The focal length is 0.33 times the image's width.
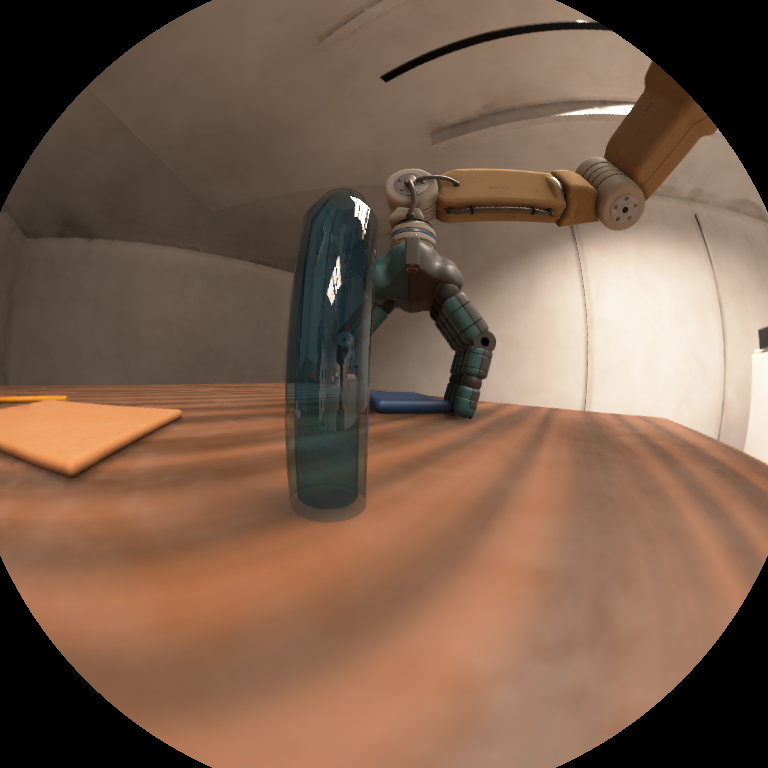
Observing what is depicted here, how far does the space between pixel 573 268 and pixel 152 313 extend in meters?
5.138

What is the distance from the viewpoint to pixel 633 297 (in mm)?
1284

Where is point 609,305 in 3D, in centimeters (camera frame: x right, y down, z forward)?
(187.8, -65.4, 144.7)

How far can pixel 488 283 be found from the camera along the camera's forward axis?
2.166 m

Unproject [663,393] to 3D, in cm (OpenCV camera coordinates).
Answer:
(225.8, 7.7, 114.1)

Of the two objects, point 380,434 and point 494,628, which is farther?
point 380,434

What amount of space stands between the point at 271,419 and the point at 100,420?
5.67 inches

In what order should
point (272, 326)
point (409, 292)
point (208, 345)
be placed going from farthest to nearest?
point (272, 326) → point (208, 345) → point (409, 292)

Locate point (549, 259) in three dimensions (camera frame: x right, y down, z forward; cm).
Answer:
(149.6, -112.6, 175.8)

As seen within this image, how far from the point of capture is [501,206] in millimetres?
254

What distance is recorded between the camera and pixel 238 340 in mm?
3719

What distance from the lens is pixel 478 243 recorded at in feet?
7.197

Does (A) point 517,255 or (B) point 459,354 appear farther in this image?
(A) point 517,255

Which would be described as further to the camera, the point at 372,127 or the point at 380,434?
the point at 372,127

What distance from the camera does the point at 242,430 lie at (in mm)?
157

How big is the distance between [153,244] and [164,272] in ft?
1.774

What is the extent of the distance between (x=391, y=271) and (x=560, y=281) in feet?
7.439

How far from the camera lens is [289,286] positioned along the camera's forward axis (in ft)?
14.322

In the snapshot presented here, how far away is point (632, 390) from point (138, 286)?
5.855 meters

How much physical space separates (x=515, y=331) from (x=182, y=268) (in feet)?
14.974

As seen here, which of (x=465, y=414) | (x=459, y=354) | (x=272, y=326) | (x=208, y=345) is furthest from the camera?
(x=272, y=326)

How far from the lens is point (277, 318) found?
4.257 m

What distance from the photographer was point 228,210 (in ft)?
6.864
